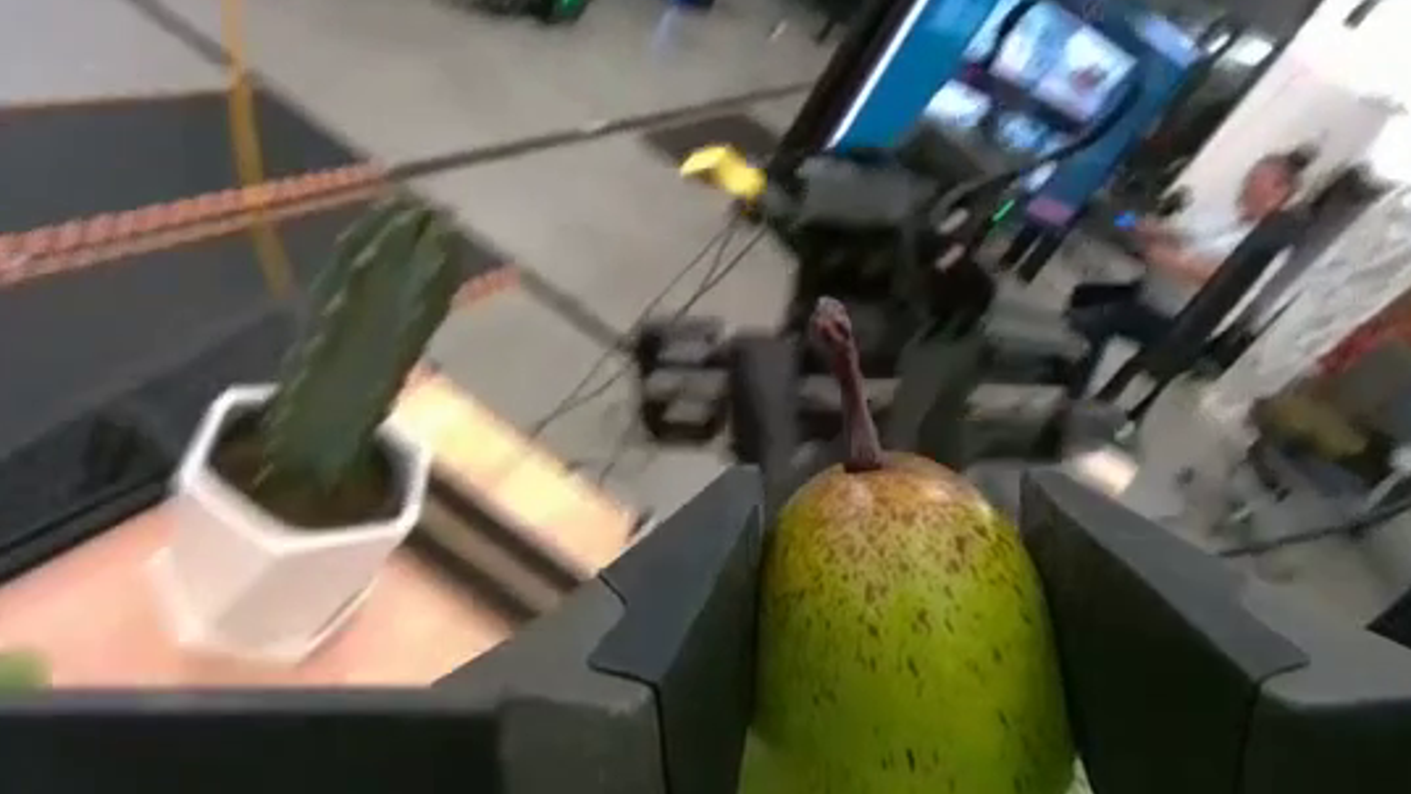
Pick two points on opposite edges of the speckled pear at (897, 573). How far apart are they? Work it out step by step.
Physical size ≈ 2.9 cm
Edge pixels: (768, 558), (1042, 591)
Size in the image = √((1042 − 768)² + (591 − 558)²) = 276 px
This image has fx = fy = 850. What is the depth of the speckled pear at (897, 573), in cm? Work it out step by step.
Distance = focal length × physical size / size in the image = 850 × 2.9 / 276 = 8.9 cm
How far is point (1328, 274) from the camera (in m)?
4.565
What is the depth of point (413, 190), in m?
2.663
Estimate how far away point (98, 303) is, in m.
1.689
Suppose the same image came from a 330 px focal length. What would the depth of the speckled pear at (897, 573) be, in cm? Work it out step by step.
Distance = focal length × physical size / size in the image = 330 × 2.9 / 276 = 3.5 cm
